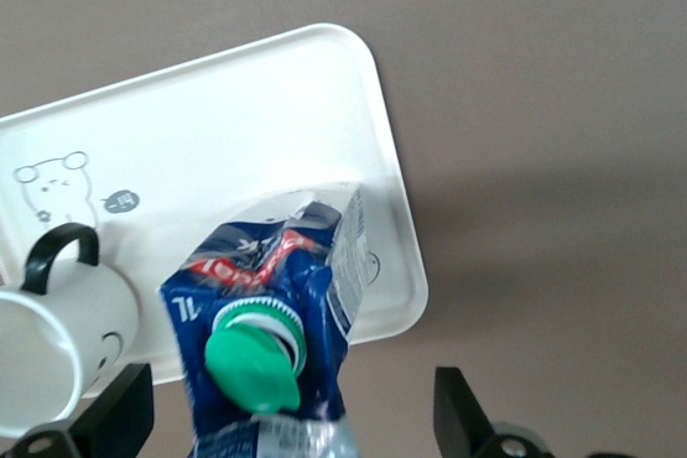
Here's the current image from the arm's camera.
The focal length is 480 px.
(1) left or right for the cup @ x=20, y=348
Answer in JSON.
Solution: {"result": "left"}
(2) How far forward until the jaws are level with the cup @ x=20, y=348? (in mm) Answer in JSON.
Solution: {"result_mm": 167}
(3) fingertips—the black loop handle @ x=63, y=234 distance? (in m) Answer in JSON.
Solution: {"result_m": 0.219}
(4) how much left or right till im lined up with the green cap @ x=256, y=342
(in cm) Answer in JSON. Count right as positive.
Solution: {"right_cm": -1.1}
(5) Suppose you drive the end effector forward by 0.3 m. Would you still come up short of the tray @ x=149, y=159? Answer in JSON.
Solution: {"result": false}
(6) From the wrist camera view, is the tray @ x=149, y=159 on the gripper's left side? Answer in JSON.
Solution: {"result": true}
